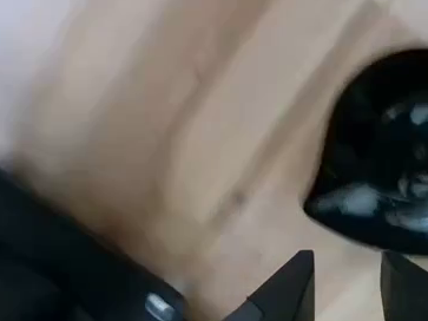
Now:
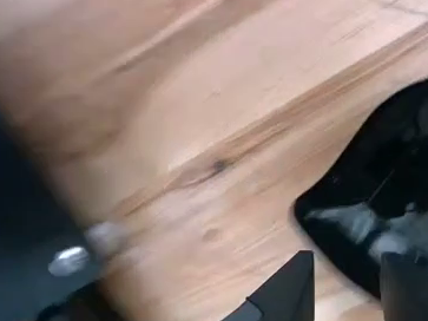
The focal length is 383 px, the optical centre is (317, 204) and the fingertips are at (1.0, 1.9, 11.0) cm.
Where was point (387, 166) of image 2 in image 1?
[369, 144]
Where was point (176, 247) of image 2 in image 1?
[235, 274]
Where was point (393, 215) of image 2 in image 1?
[390, 183]
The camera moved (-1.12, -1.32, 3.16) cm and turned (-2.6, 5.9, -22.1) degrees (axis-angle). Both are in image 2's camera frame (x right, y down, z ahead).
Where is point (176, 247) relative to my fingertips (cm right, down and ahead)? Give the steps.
Same point in image 1: (235, 274)
Lens distortion: small
Without the rotation = (235, 274) rotated by (2.6, -5.9, 22.1) degrees = (176, 214)
Shift in y = 214 − 247 = -33 px
Pixels from centre = 214 − 204 = 10 px
Depth = (focal length × move down − pixels from centre × move ahead) ÷ shift = (383 × (-1.32) − 10 × 3.16) ÷ (-33) = (-505.56 − 31.6) ÷ (-33) = -537.16 ÷ (-33) = 16.3 cm
Right of the camera = (x − centre x) × depth ÷ focal length = (176 − 317) × 16.3 ÷ 383 = -6.0 cm
Down from the camera = (y − centre y) × depth ÷ focal length = (247 − 204) × 16.3 ÷ 383 = 1.8 cm
From the fingertips = (right, down, depth) − fingertips = (-6.0, 1.8, 16.3) − (1.0, 1.9, 11.0) = (-7.0, -0.1, 5.3) cm
Would the fingertips close on that exact spot? no
